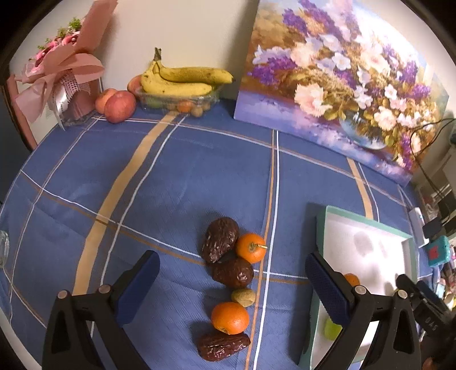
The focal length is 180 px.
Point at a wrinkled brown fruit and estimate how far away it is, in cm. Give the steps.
Pixel: (222, 233)
Opposite edges: (210, 263), (229, 217)
Size in pixels = sqrt((229 - 210)^2 + (263 - 217)^2) = 50 px
Physical size: about 5.5 cm
Distance = focal length * physical size / size in pixels = 180 * 5.5 / 50 = 19.8 cm
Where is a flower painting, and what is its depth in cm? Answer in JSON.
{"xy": [331, 76], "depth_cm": 24.1}
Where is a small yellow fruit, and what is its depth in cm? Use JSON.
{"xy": [244, 297], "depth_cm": 16.2}
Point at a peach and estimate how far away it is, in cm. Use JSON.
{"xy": [121, 106], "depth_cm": 27.7}
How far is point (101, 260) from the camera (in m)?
0.169
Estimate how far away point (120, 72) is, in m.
0.330
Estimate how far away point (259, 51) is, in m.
0.240
